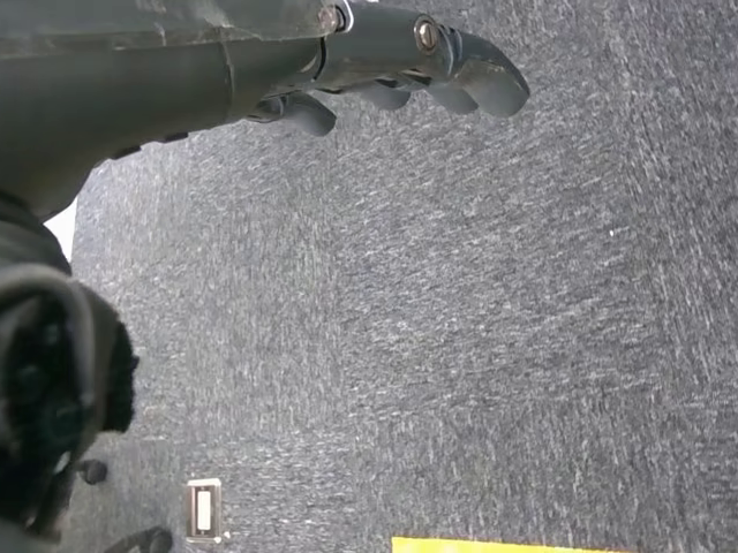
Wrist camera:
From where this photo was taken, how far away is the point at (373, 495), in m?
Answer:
around 0.737 m
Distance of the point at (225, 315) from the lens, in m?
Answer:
around 1.058 m
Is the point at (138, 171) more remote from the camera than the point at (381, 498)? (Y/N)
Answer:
Y
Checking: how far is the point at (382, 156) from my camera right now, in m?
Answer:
around 0.840 m
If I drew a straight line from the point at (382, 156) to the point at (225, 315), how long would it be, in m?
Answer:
around 0.481 m
